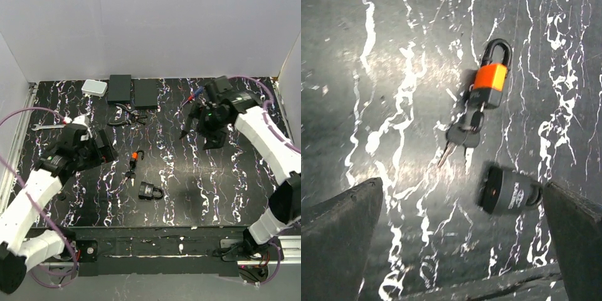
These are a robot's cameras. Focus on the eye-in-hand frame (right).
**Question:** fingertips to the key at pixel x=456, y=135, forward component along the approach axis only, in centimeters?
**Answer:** It's 12.6 cm.

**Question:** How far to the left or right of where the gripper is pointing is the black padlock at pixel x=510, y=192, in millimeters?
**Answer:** Close to 55 mm right.

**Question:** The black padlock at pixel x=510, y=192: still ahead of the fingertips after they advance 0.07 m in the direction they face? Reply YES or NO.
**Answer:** YES

